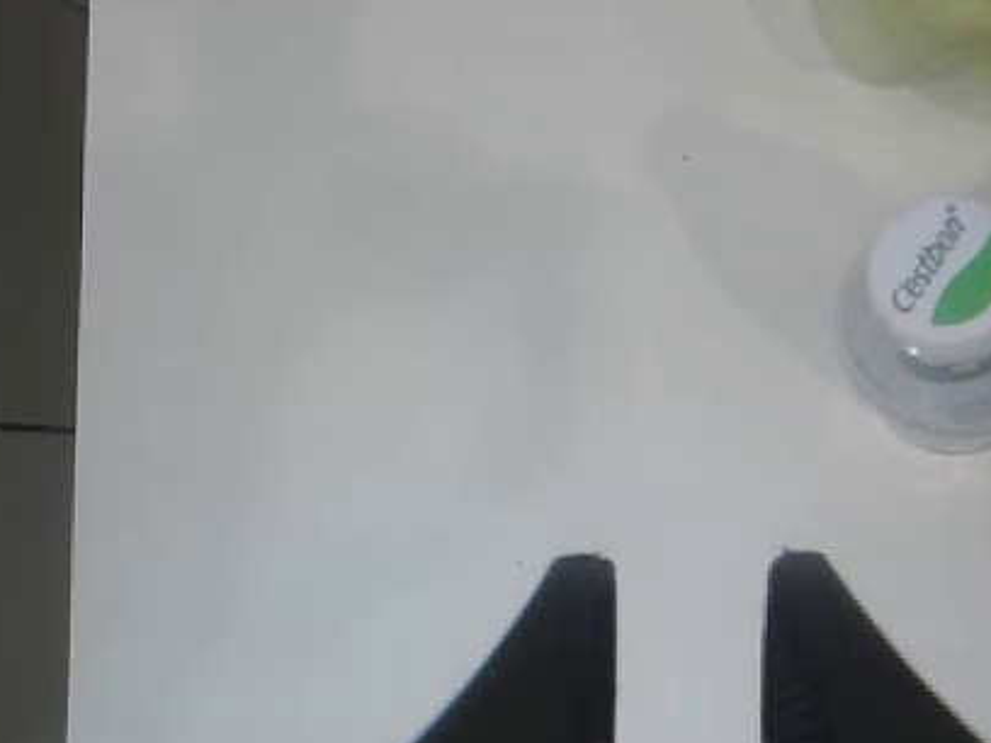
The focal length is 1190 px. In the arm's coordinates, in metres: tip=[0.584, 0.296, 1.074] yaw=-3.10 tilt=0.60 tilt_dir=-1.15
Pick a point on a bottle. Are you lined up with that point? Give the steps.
Bottle: at (950, 312)
Spot straight below the gripper: (887, 576)
Offset right in the image ≈ 0.026 m
Offset up in the image ≈ 0.056 m
Image right, in the arm's axes = (cos(yaw), sin(yaw)) = (cos(-3.10), sin(-3.10)) = (-0.999, -0.042)
Image up, in the arm's axes = (-sin(yaw), cos(yaw)) = (0.042, -0.999)
Move = offset right × image right + offset up × image up = 0.026 × (-0.999, -0.042) + 0.056 × (0.042, -0.999) = (-0.024, -0.057) m
Goal = tip + move = (0.584, 0.296) + (-0.024, -0.057) = (0.560, 0.239) m
Length of the move = √((-0.024)² + (-0.057)²) = 0.062 m
Lined up (within 0.02 m)? 0.062 ≥ 0.02, so no
